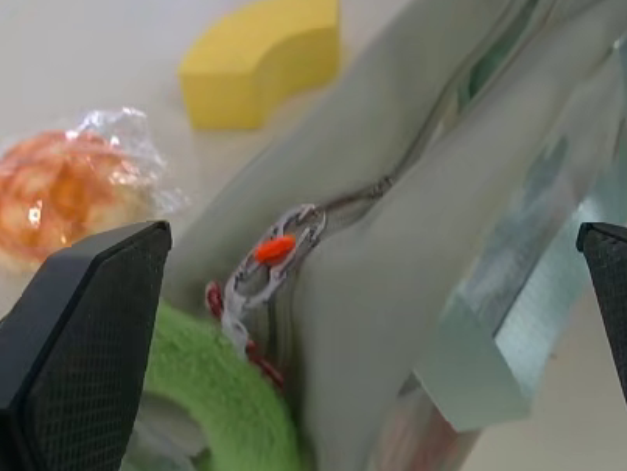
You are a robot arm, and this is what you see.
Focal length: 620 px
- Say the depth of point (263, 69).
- Close to 14.9 inches.
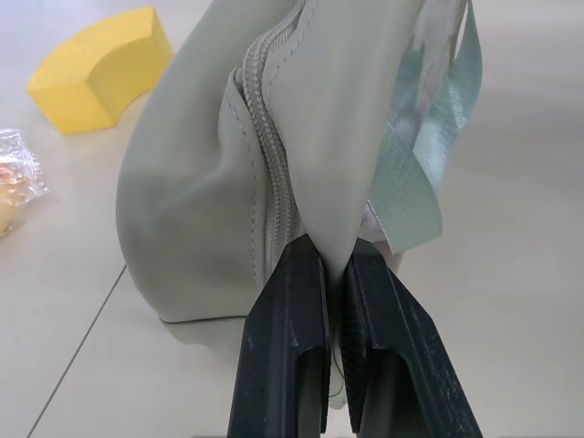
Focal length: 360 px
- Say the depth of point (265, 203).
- Close to 3.8 inches.
